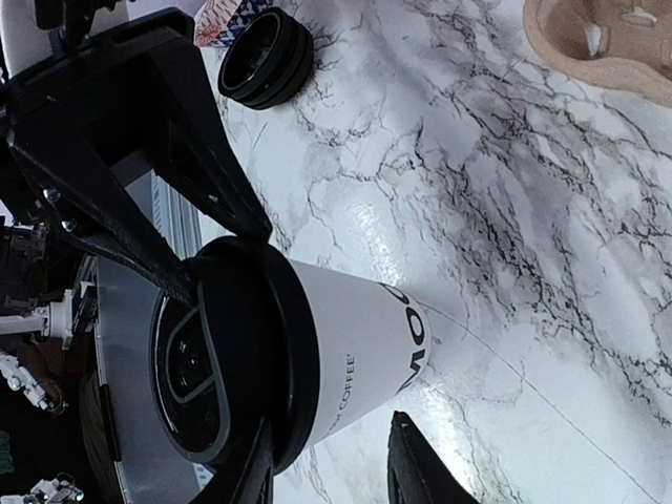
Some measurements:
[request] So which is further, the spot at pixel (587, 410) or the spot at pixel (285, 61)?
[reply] The spot at pixel (285, 61)
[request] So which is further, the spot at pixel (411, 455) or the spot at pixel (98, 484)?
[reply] The spot at pixel (98, 484)
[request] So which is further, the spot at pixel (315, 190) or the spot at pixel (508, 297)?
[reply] The spot at pixel (315, 190)
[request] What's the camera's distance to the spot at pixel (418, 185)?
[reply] 0.205m
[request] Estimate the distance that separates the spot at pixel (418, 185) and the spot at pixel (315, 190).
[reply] 0.083m
